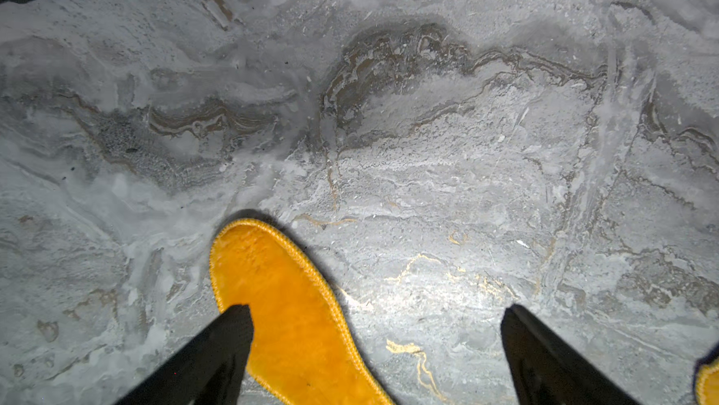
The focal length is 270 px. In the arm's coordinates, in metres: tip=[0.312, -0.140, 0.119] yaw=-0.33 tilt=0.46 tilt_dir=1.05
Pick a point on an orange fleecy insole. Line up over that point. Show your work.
Orange fleecy insole: at (307, 363)
Where the gripper would land: (364, 237)
Gap right in the image ≈ -0.042 m
Gap up in the image ≈ -0.085 m
Image right, in the arm's axes = (cos(yaw), sin(yaw)) = (cos(-0.33), sin(-0.33)) = (0.946, -0.324)
Image up, in the arm's axes = (-sin(yaw), cos(yaw)) = (0.324, 0.946)
Move = gap right × image right + gap up × image up = -0.042 × (0.946, -0.324) + (-0.085) × (0.324, 0.946) = (-0.067, -0.067) m
Goal = tip + move = (0.312, -0.140) + (-0.067, -0.067) = (0.245, -0.207) m
Length of the move = √((-0.067)² + (-0.067)²) = 0.095 m
Already lined up (within 0.02 m)? 0.095 ≥ 0.02, so no
